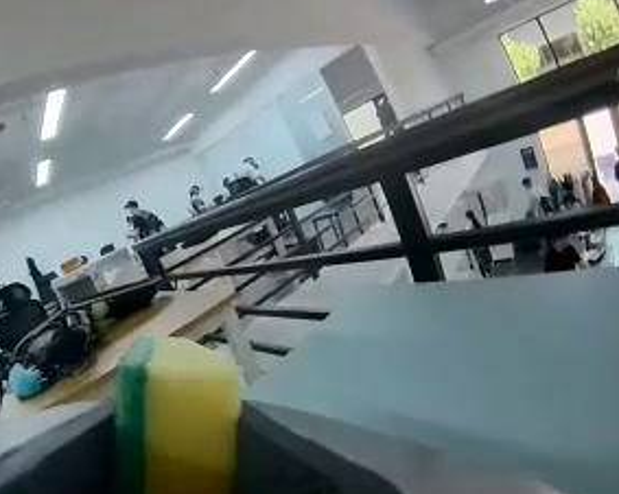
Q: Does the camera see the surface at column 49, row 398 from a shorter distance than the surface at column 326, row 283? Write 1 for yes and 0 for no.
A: 1
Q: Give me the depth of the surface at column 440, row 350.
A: around 0.45m
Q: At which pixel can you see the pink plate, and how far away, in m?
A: I can't tell, because I don't see any pink plate.
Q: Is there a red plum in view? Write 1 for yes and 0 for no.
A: 0
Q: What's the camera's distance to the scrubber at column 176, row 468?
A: around 0.07m
